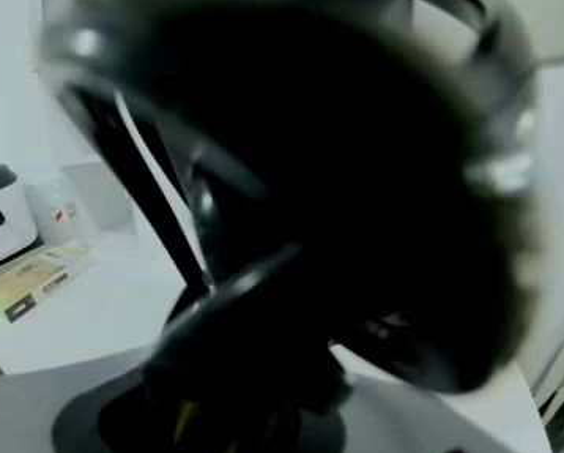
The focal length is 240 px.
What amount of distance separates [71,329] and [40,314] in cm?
9.8

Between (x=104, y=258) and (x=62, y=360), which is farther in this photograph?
(x=104, y=258)

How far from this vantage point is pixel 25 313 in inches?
10.52

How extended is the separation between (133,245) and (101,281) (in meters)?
0.169

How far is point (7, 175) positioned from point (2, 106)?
59.5 centimetres

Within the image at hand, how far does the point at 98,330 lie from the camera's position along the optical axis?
289 mm

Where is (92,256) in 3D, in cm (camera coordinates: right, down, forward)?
(-45.9, 8.0, 45.9)

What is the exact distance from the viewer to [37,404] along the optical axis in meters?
0.152

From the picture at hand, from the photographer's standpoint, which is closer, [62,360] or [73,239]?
[62,360]

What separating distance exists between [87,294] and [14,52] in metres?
1.350

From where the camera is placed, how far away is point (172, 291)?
411 millimetres

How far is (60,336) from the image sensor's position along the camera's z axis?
254 millimetres

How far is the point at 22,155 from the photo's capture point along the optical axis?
730 mm

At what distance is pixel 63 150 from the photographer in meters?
0.446

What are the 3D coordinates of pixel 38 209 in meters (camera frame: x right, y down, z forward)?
(-1.205, -0.086, 0.789)

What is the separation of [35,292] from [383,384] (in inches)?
24.18

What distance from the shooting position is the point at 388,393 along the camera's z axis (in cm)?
27.0

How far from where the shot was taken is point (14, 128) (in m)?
0.677

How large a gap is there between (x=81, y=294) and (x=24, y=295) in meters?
0.119

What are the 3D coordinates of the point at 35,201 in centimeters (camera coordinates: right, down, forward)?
(-122.3, -12.8, 77.8)
